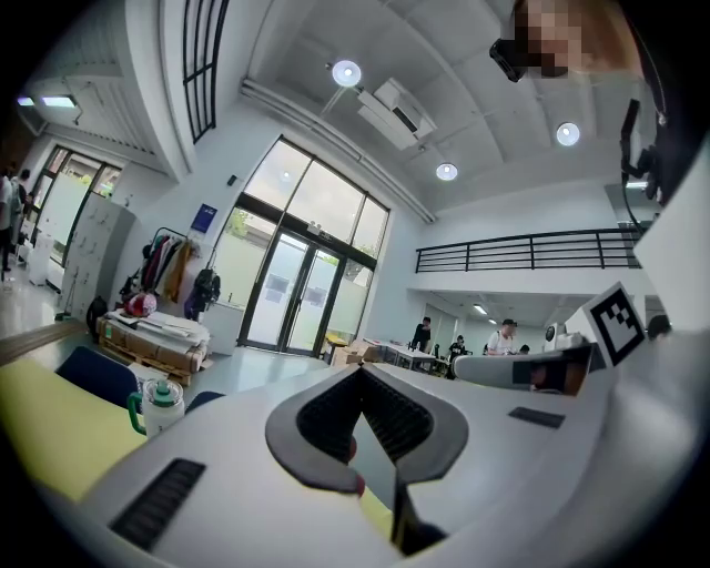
Prompt: Distance of the point at (208, 317) from the lens?
A: 2.00 metres B: 1.27 metres C: 3.15 metres
Response: A

Prompt: Tell me the distance from the camera to the point at (251, 162).
A: 2.49 metres B: 5.16 metres C: 10.70 metres D: 22.18 metres
Response: A

Prompt: Distance between the point at (344, 210) and the point at (251, 162) please
A: 1.21 metres B: 2.38 metres C: 0.61 metres
Response: B

Prompt: camera distance: the point at (247, 240) less than the point at (395, 324)?
A: No B: Yes
Response: B

Prompt: Let me know the depth of the point at (344, 210).
A: 2.43 metres B: 4.09 metres
Response: B

Prompt: Estimate depth: the point at (269, 201).
A: 5.14 metres B: 8.75 metres C: 14.89 metres D: 3.02 metres
Response: D

Prompt: depth from camera for the point at (265, 165)
A: 6.38 metres B: 1.34 metres C: 2.93 metres
Response: C

